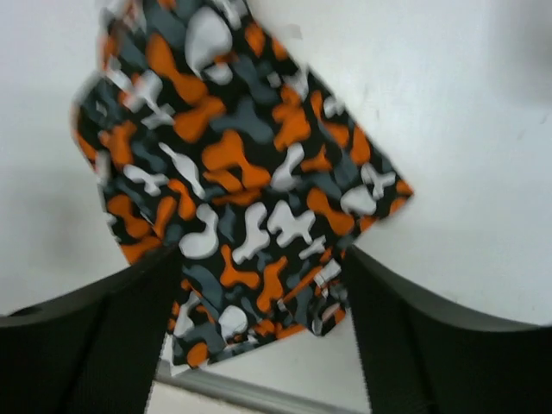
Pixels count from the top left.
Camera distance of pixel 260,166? 12.4in
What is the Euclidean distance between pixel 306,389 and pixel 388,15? 15.4in
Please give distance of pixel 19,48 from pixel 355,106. 17.9in
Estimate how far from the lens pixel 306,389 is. 14.5in
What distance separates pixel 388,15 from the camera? 12.5in
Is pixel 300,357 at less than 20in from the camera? yep
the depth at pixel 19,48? 17.7in
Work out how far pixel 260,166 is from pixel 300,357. 8.4in
